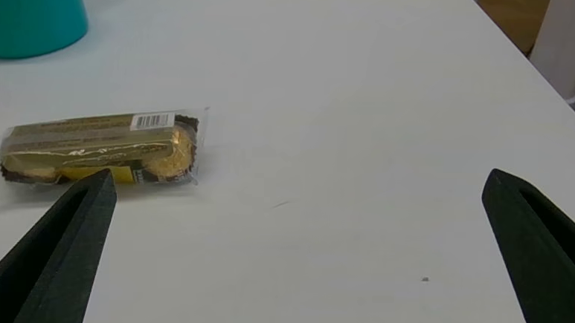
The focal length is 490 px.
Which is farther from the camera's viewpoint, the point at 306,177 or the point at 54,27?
the point at 54,27

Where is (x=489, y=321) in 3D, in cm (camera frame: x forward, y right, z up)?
(21.5, 8.9, -7.2)

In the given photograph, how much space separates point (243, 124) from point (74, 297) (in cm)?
25.8

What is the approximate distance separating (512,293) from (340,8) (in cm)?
37.6

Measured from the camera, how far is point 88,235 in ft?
0.336

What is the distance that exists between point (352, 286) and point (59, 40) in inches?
14.45

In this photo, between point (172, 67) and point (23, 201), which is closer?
point (23, 201)

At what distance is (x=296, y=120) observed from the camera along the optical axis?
349mm

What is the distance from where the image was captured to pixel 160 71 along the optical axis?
16.20 inches

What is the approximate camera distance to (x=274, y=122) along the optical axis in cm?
34.7

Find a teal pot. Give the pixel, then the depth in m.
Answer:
(18, 2), 0.407 m

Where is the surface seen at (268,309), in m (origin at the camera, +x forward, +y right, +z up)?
(0.218, -0.009, -0.068)

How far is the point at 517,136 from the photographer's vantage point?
33.3 centimetres

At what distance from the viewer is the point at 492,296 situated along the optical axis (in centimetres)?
22.6

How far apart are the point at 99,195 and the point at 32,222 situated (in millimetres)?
186

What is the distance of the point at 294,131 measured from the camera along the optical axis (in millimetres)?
336

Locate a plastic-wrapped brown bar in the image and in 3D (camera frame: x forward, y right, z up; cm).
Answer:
(100, 147), at (27.3, -10.7, 0.8)

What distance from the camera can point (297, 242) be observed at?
0.829 ft

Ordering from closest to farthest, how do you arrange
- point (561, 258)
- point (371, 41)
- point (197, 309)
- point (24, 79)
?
point (561, 258) < point (197, 309) < point (24, 79) < point (371, 41)
